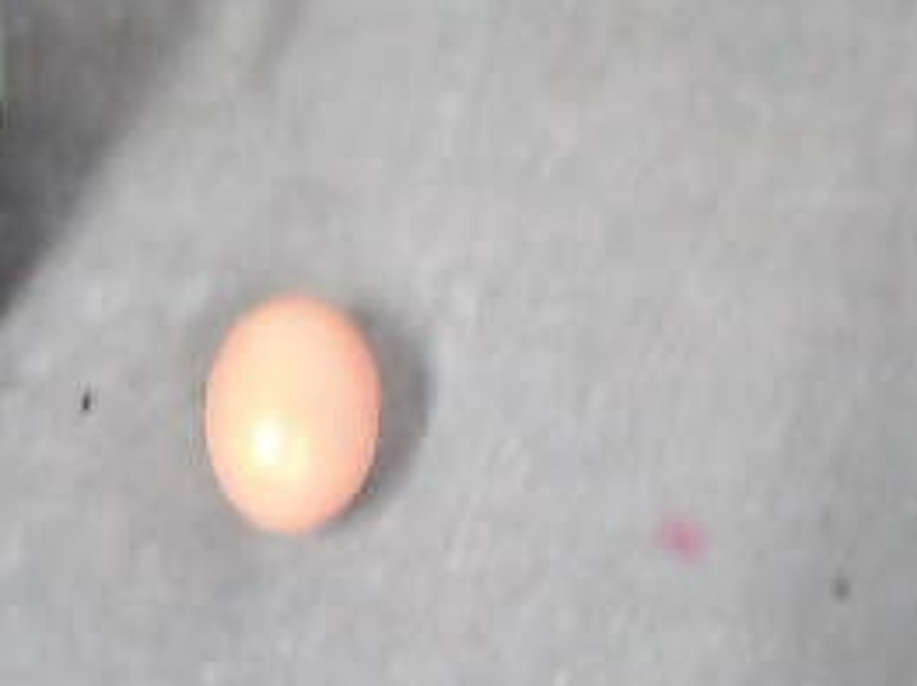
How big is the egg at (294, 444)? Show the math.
Physical size ≈ 5.8 cm
Edges: (294, 295), (294, 533)
Size in the image = 533 - 295 = 238 px
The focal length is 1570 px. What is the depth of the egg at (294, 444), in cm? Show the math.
Distance = focal length × physical size / size in the image = 1570 × 5.8 / 238 = 38.3 cm
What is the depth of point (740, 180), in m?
0.409
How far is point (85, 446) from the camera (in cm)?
41.4
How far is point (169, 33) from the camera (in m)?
0.463
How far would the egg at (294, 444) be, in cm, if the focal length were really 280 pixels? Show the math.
Distance = focal length × physical size / size in the image = 280 × 5.8 / 238 = 6.8 cm
